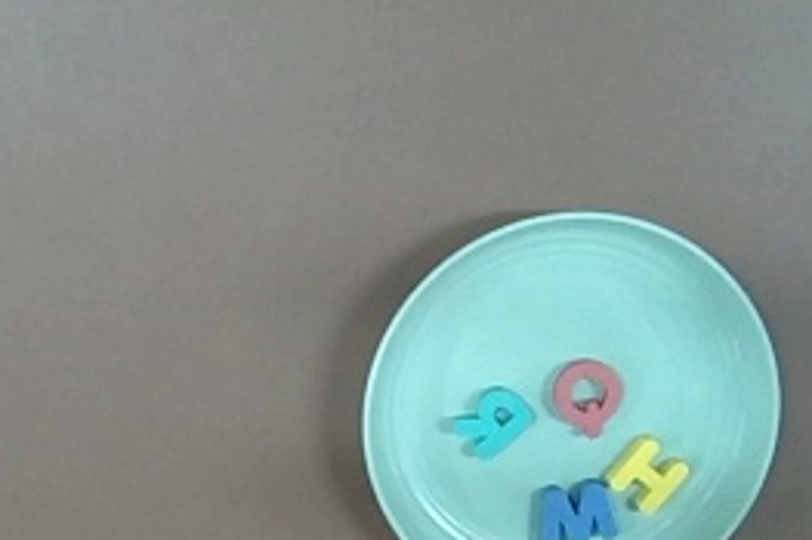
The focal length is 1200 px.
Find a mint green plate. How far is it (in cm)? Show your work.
Location: (554, 291)
Endpoints: (365, 415), (779, 415)
Span in the image = 779 - 365 = 414 px
Real span ≈ 19.7 cm
Distance = focal length * real span / span in the image = 1200 * 19.7 / 414 = 57.1 cm
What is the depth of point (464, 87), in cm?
56.0
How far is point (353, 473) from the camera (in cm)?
60.6
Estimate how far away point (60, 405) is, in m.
0.598
